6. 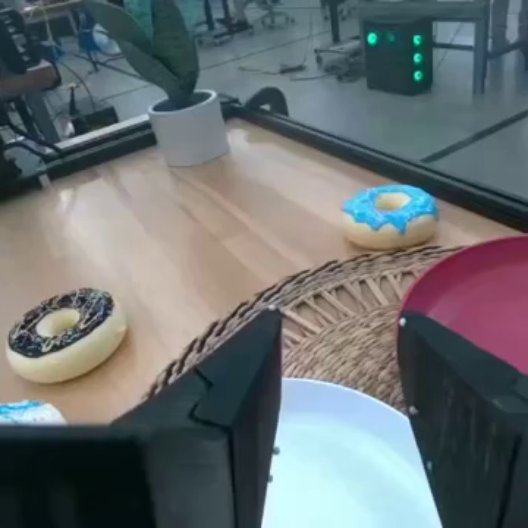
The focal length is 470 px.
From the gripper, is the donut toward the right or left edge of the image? left
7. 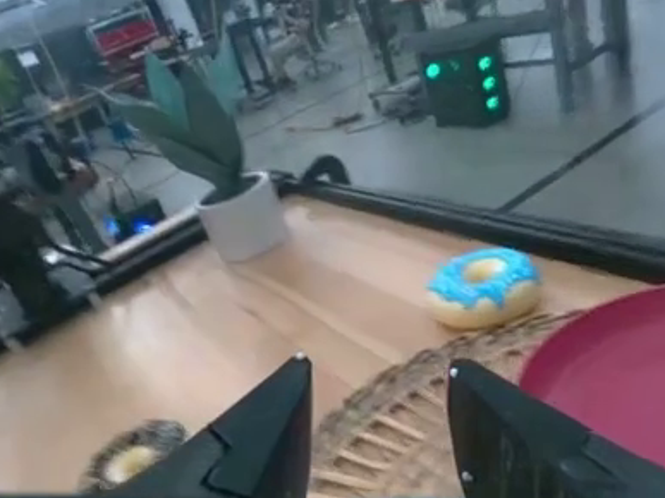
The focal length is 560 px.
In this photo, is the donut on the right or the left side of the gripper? right
